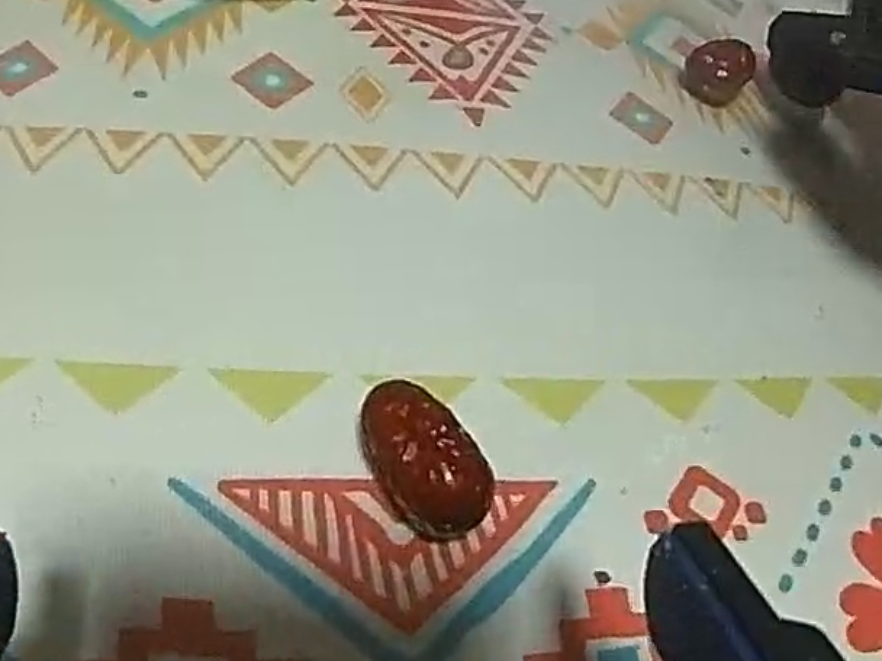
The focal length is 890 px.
The true length of the red date at (417, 445), not its pixel size, is 3.2 centimeters.
The true width of the red date at (417, 445) is 1.8 centimeters.
